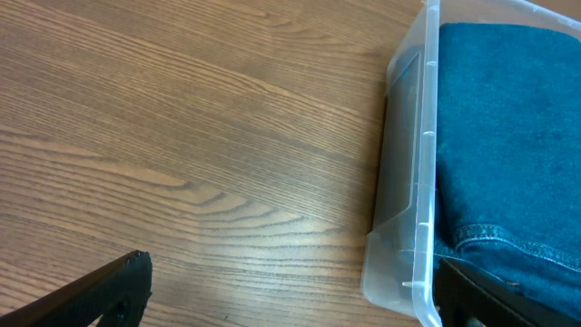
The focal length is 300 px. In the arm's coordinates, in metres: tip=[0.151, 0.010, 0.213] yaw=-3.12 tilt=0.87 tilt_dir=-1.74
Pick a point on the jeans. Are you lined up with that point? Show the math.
Jeans: pixel (508, 127)
Where the gripper would land if lowered vertically: (239, 279)
Offset right in the picture ≈ 0.245 m
Offset up in the picture ≈ 0.142 m
Picture right, in the arm's axes = (cos(yaw), sin(yaw)) = (cos(-3.12), sin(-3.12)) = (-1.000, -0.022)
Picture up, in the arm's axes = (-sin(yaw), cos(yaw)) = (0.022, -1.000)
Move = offset right × picture right + offset up × picture up = 0.245 × (-1.000, -0.022) + 0.142 × (0.022, -1.000) = (-0.242, -0.147) m
Target = tip + move = (0.151, 0.010) + (-0.242, -0.147) = (-0.091, -0.137) m
Length of the move = √((-0.242)² + (-0.147)²) = 0.283 m
Lined up (within 0.02 m)? 0.283 ≥ 0.02, so no
